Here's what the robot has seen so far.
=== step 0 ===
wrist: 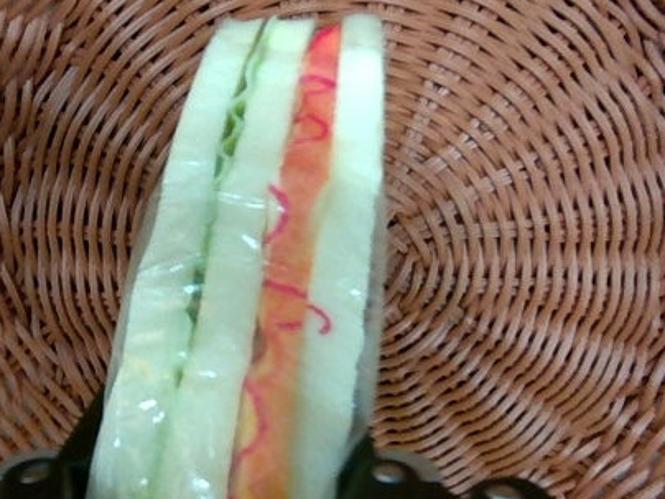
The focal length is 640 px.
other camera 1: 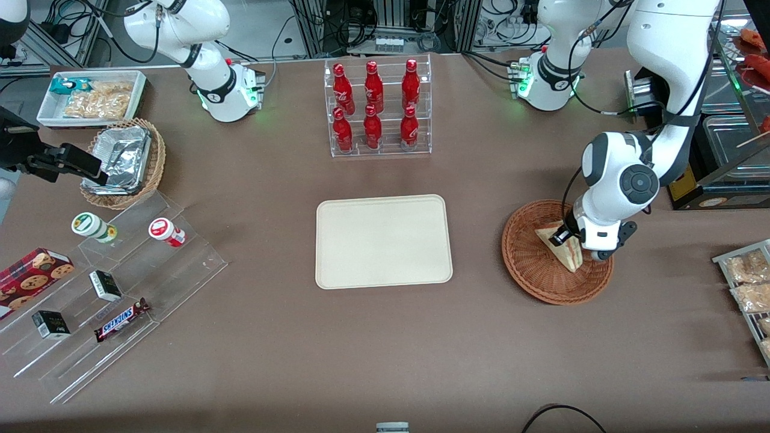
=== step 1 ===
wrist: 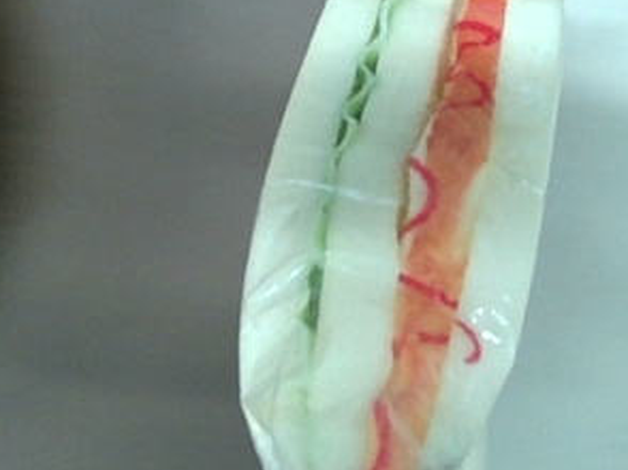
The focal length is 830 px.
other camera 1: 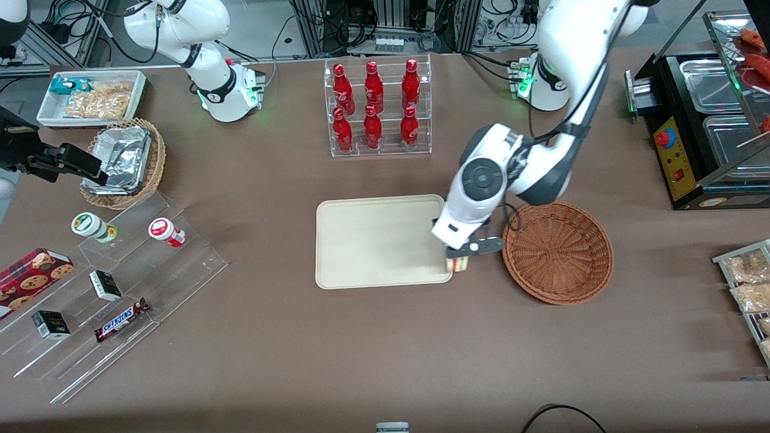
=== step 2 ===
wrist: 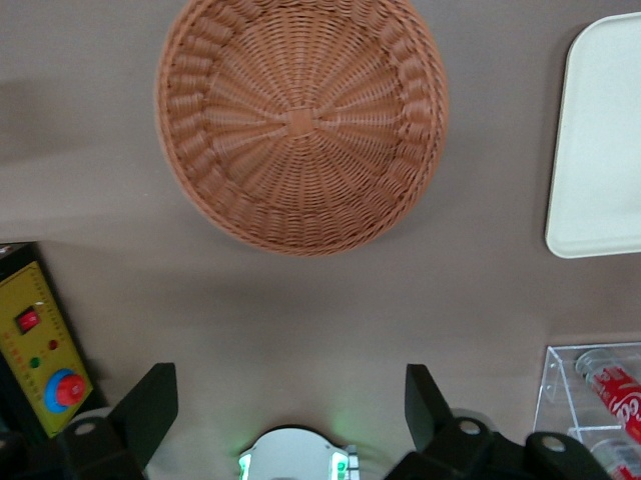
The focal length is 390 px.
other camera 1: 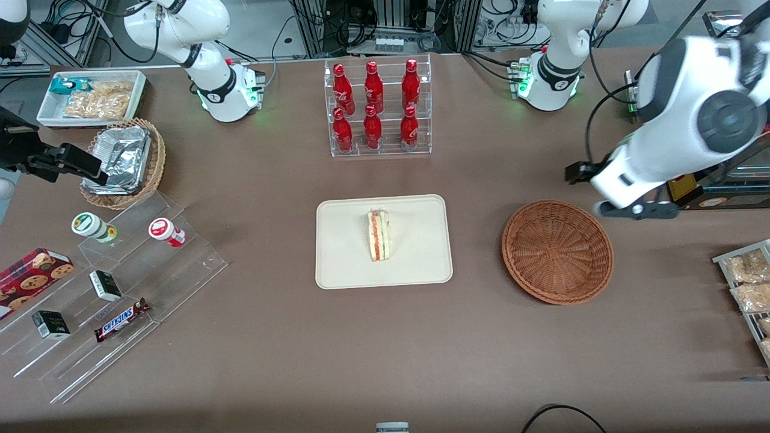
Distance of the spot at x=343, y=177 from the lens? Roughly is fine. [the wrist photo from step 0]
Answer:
0.14 meters
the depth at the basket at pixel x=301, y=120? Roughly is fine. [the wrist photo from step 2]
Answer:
0.44 meters
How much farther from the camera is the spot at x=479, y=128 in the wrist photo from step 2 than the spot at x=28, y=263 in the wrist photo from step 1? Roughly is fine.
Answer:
0.12 meters
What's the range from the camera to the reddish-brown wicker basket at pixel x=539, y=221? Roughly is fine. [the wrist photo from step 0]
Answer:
0.21 meters
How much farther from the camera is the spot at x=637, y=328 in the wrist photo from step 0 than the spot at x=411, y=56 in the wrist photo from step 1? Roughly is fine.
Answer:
0.07 meters
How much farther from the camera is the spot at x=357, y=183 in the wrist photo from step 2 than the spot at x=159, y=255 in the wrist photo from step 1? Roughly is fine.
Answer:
0.15 meters
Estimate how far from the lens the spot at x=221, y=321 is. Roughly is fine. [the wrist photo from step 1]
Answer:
0.31 meters
